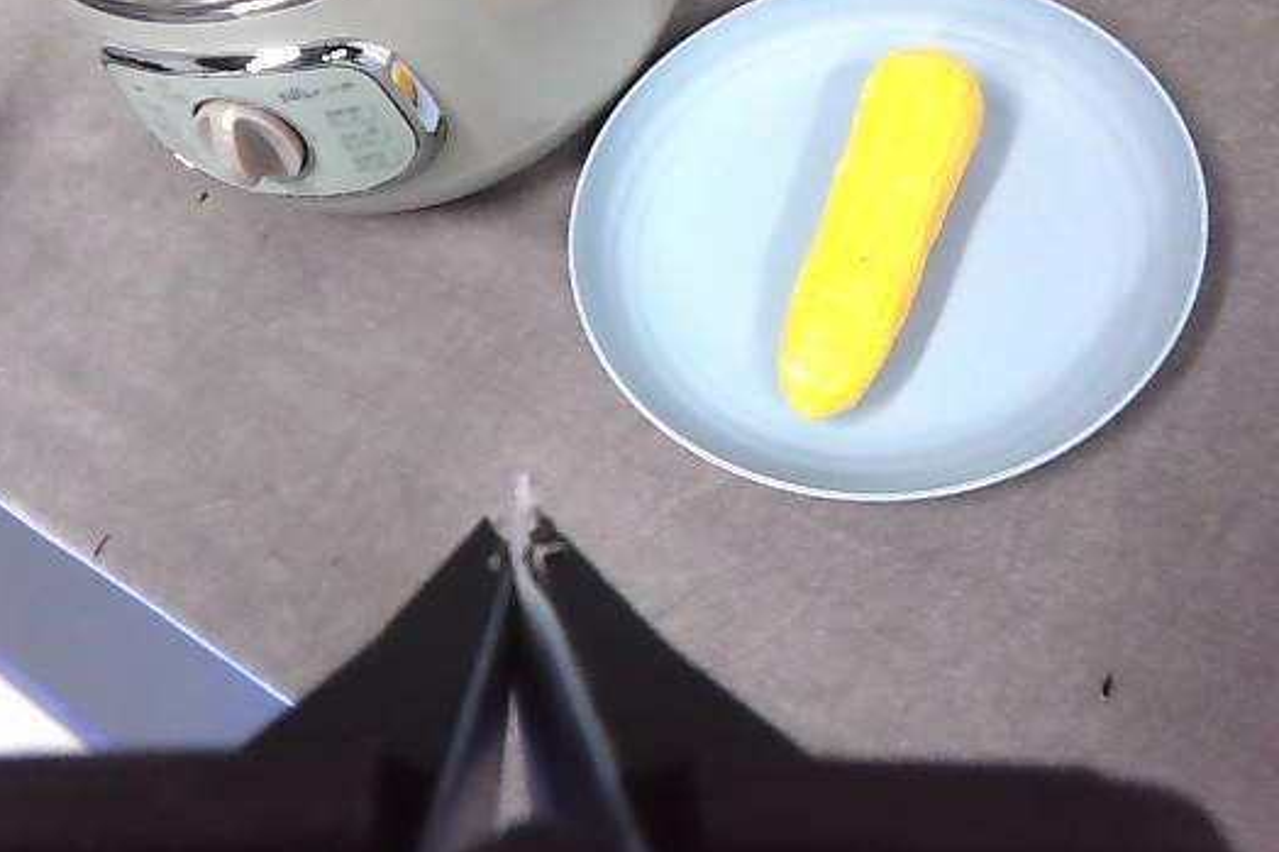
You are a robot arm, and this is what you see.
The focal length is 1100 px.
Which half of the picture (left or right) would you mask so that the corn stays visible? Left
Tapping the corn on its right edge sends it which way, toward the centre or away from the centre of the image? Toward the centre
